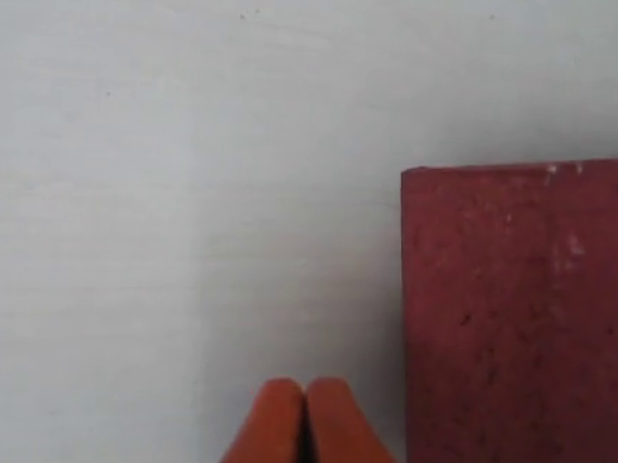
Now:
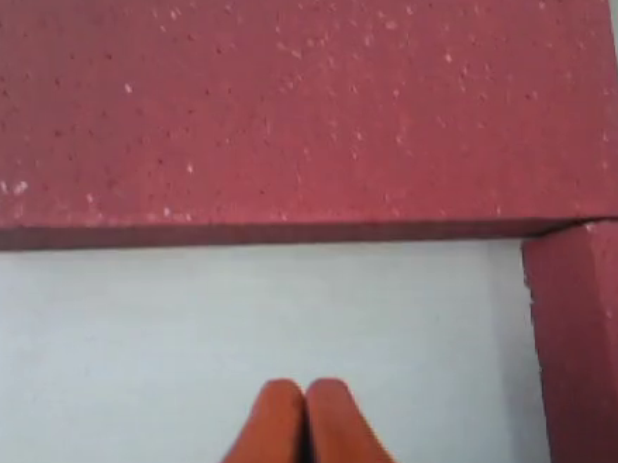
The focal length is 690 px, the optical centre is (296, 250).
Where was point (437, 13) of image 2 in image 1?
out of view
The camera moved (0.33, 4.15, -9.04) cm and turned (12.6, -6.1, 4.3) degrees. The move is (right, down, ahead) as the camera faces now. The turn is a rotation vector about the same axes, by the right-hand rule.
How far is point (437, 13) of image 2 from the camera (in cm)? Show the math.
In image 1: out of view, so can't triangulate
Estimated depth ≈ 26.2 cm
